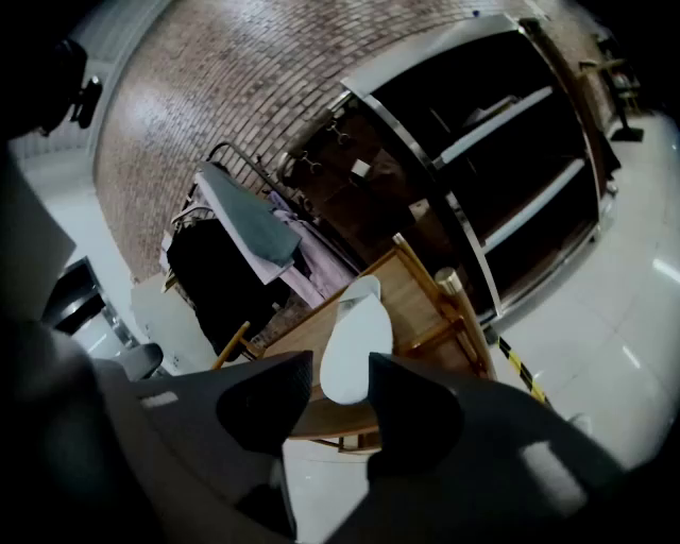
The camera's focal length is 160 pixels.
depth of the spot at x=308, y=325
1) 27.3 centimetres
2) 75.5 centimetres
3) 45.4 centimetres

3) 45.4 centimetres

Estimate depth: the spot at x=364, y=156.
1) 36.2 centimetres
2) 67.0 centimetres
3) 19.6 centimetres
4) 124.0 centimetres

1) 36.2 centimetres

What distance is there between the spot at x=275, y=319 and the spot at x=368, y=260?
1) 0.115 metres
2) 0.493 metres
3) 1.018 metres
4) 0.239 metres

3) 1.018 metres

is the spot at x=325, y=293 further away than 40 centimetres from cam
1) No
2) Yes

2) Yes

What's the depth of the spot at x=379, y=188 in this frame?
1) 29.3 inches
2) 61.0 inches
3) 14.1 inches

3) 14.1 inches

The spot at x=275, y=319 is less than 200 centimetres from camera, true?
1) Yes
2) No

1) Yes

